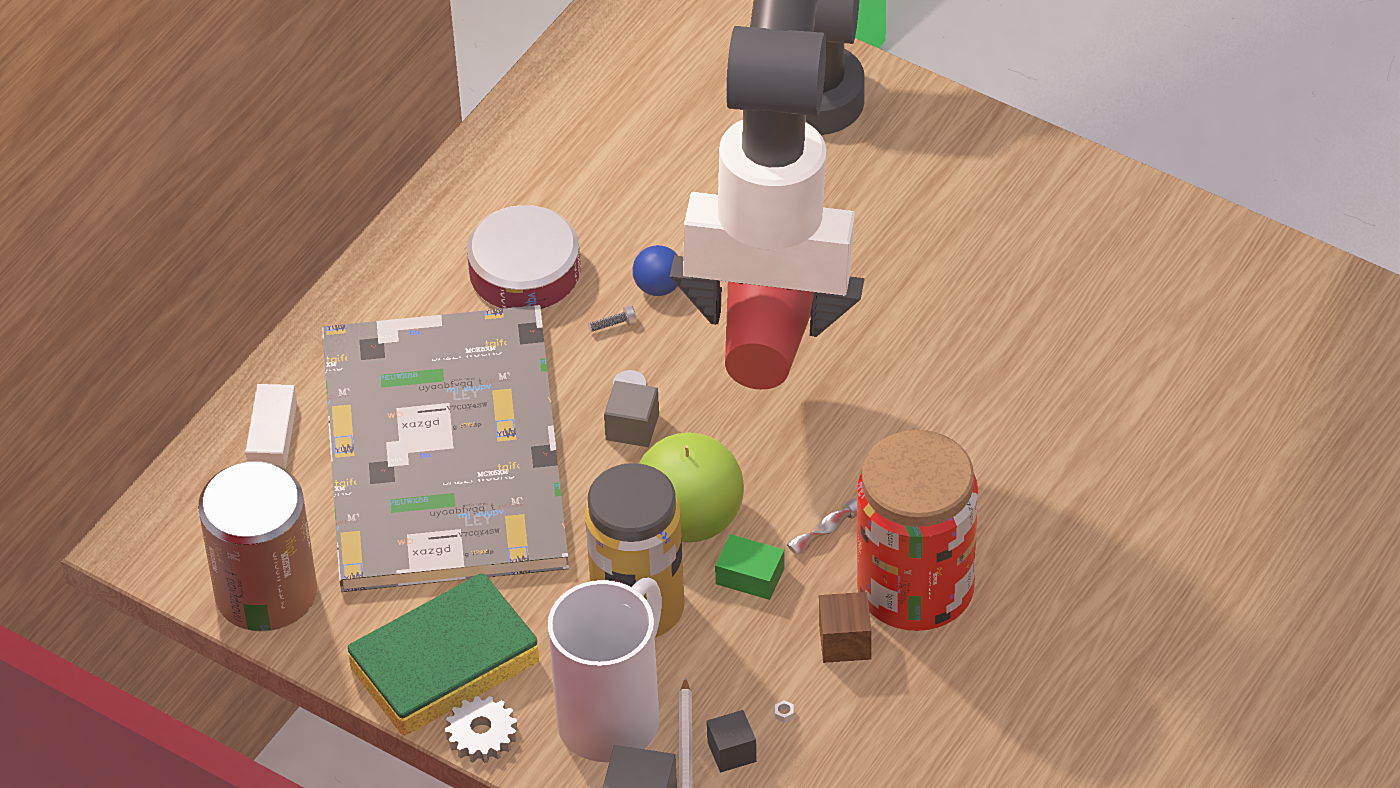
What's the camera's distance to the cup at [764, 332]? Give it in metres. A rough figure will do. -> 3.1
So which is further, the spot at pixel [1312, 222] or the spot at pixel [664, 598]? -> spot at pixel [1312, 222]
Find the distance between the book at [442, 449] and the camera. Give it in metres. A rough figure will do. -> 3.2
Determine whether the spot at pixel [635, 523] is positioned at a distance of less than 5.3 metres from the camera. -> Yes.
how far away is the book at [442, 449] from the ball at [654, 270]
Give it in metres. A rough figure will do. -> 0.2
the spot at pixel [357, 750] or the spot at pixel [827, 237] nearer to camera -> spot at pixel [827, 237]
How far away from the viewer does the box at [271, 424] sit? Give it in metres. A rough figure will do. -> 3.2
